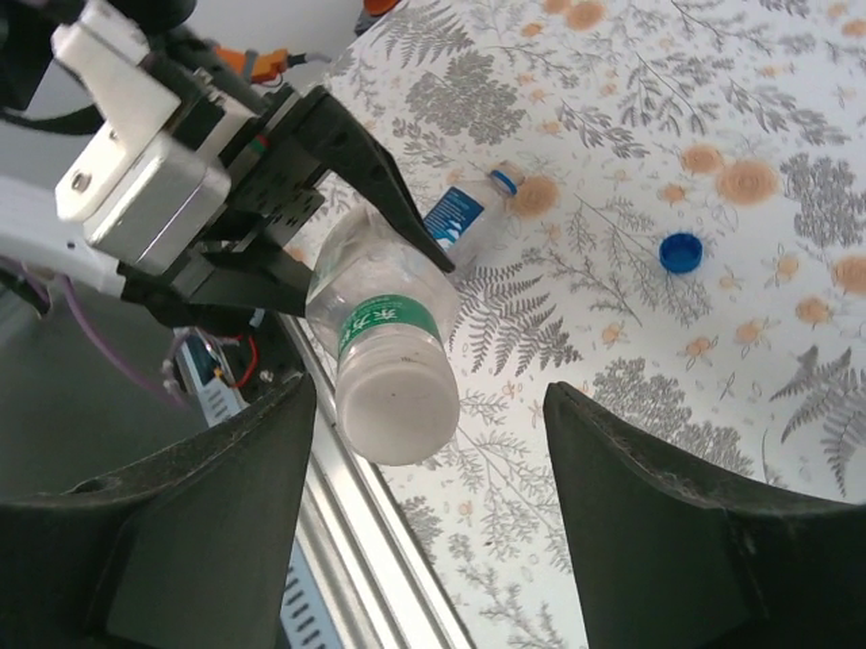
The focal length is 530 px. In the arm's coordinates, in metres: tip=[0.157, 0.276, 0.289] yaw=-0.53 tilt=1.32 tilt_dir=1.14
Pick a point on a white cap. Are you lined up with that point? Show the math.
White cap: at (395, 399)
Spot straight below the gripper: (457, 410)
Gap right in the picture ≈ -0.016 m
Gap up in the picture ≈ 0.002 m
Picture right, in the arm's axes = (cos(yaw), sin(yaw)) = (cos(-0.53), sin(-0.53)) = (0.863, -0.506)
Picture up, in the arm's axes = (-sin(yaw), cos(yaw)) = (0.506, 0.863)
Move = gap right × picture right + gap up × picture up = -0.016 × (0.863, -0.506) + 0.002 × (0.506, 0.863) = (-0.013, 0.010) m
New position = tip + move = (0.157, 0.276) + (-0.013, 0.010) = (0.144, 0.286) m
Length of the move = √((-0.013)² + 0.010²) = 0.016 m
Lined up (within 0.02 m)? 0.016 < 0.02, so yes
